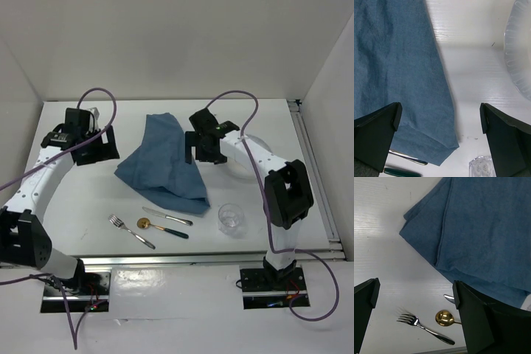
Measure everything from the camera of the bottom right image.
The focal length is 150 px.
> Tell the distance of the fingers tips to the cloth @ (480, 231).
23.7 cm.
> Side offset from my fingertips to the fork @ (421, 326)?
0.6 cm right.
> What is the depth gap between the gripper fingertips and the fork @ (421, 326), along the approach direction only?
3.3 cm.
